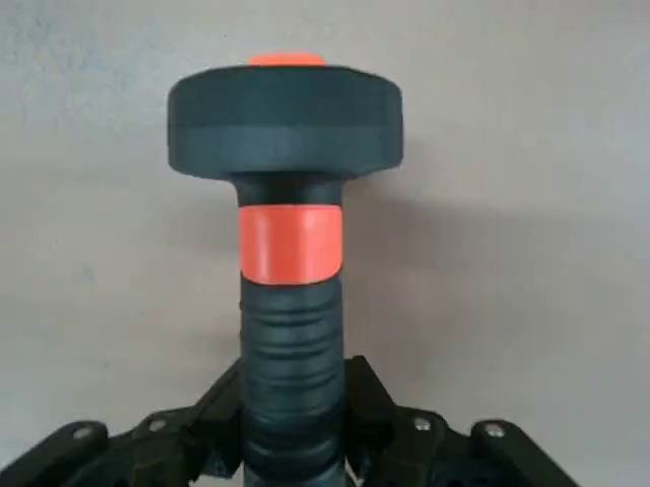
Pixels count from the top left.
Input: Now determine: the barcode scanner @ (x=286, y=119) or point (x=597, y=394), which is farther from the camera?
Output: Point (x=597, y=394)
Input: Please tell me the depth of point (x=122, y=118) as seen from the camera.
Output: Around 192 mm
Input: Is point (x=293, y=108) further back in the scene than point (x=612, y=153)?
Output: No
